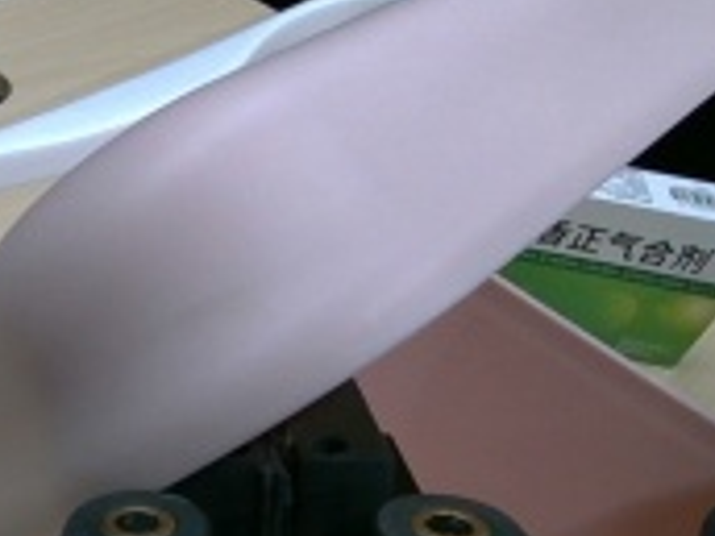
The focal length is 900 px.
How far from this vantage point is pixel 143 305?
7.6cm

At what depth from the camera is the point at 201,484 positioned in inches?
3.19

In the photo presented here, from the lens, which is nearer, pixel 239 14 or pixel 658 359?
pixel 658 359

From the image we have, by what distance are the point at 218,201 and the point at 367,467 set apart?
0.090 ft

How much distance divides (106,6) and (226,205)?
61.6 centimetres

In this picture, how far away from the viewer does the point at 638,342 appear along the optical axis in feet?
1.58

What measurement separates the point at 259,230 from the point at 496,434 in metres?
0.26

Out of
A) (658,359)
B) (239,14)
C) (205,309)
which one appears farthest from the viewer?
(239,14)

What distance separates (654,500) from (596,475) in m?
0.02

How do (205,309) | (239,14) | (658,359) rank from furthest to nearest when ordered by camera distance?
(239,14), (658,359), (205,309)

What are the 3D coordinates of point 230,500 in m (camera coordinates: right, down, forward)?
(-0.012, 0.021, 0.081)

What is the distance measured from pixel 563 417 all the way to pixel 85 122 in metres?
0.18

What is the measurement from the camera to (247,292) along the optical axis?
0.256 ft

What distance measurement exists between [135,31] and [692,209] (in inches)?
14.84

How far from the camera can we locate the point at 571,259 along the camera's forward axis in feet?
1.48

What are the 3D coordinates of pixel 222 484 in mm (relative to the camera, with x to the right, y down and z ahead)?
(-12, 20, 81)

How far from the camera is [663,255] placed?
1.474ft

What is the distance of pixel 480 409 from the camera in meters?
0.33

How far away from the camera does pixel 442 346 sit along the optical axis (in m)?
0.32

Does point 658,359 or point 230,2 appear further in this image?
point 230,2

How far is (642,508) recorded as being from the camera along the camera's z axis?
1.008 feet

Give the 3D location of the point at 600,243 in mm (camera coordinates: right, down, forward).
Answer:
(106, -10, 443)
